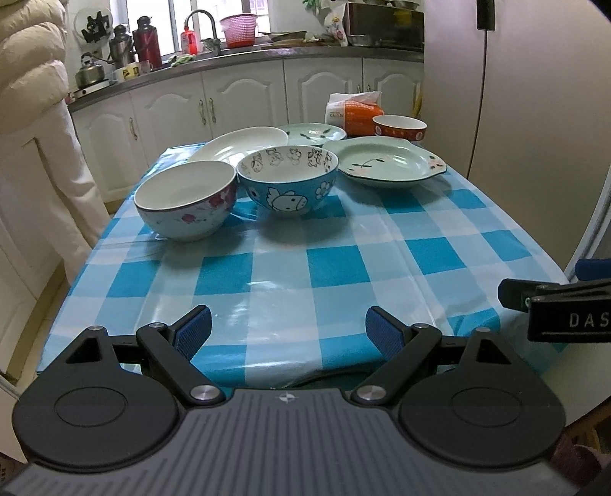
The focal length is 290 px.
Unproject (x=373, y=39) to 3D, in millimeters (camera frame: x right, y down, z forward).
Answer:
(379, -934, 1027)

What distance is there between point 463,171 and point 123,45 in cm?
165.4

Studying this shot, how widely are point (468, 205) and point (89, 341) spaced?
37.3cm

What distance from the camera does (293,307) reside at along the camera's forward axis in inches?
8.17

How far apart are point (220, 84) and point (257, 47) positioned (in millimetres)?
490

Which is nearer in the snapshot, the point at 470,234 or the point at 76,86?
the point at 470,234

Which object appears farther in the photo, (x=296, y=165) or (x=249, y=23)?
(x=249, y=23)

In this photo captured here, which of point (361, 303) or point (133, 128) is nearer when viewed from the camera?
point (361, 303)

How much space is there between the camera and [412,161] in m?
0.372

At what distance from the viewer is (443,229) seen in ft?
0.879

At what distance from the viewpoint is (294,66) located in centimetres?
110.7

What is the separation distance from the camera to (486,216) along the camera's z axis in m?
0.282

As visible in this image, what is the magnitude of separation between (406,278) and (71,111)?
1.665 metres

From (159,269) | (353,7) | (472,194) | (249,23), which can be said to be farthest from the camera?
(249,23)

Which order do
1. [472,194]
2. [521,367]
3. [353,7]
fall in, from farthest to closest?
[353,7]
[472,194]
[521,367]

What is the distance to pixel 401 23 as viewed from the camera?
42.10 inches

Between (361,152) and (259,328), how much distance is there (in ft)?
1.021

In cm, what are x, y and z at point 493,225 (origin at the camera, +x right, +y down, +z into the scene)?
(23.2, -2.0, 26.6)

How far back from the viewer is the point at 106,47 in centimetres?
115.8

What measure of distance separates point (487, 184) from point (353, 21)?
1.041m

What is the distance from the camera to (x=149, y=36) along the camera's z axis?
1.049m

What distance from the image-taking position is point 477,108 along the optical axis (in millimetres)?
611

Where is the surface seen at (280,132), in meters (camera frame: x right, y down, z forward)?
(-0.018, -0.200, 0.492)
